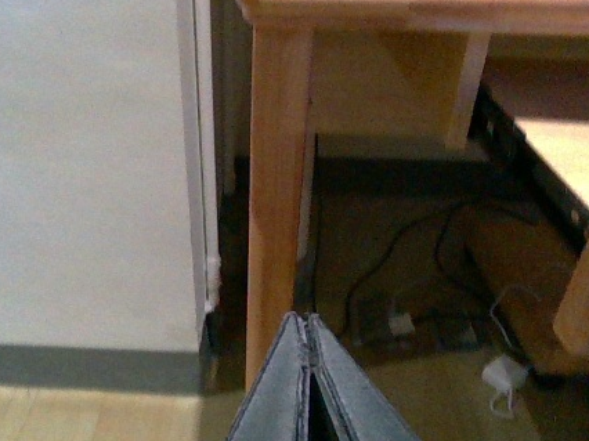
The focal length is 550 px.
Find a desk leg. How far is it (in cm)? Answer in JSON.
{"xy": [282, 51], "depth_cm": 34.9}
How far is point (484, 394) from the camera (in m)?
0.985
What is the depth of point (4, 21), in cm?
64.1
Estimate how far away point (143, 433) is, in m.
0.917
